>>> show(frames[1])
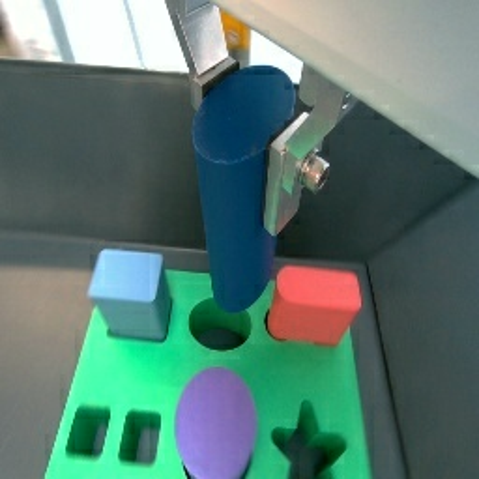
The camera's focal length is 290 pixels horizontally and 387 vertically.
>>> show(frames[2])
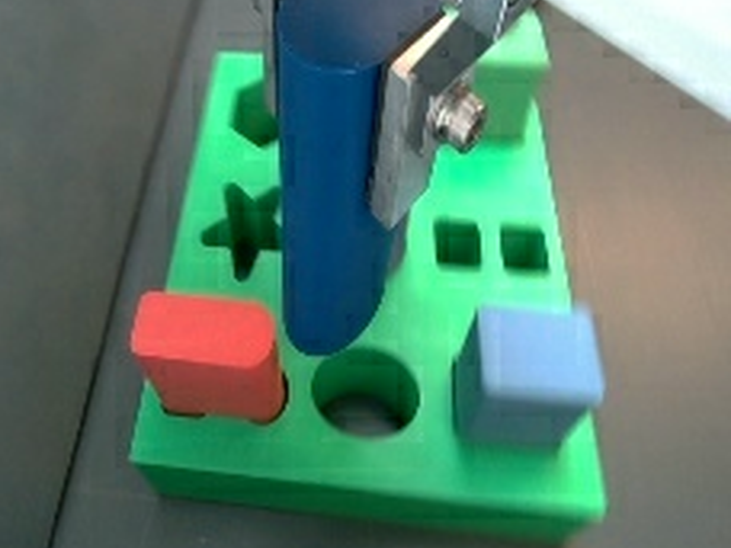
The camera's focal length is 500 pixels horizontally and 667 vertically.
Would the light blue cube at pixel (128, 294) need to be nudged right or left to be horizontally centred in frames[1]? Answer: right
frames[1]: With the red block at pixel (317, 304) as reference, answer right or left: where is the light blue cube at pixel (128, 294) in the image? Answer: left
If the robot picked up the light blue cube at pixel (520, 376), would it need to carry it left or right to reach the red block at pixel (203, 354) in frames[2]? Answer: left
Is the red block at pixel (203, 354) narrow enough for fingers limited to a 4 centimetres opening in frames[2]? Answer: No.
